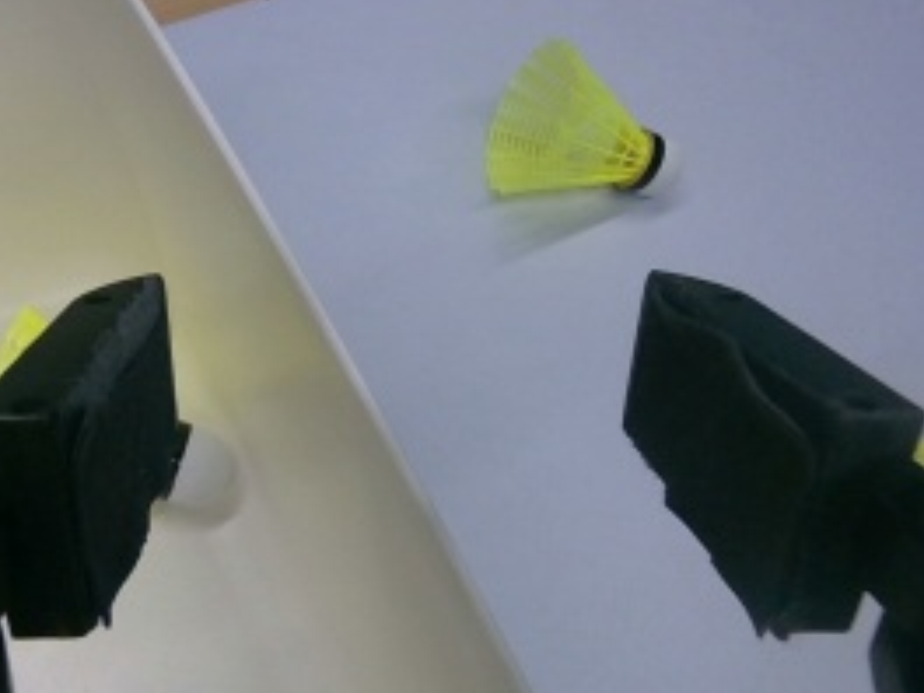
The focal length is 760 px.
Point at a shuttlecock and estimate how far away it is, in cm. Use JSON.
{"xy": [568, 141], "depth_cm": 30.7}
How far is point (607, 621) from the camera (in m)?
0.26
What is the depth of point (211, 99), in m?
0.34
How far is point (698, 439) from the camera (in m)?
0.09
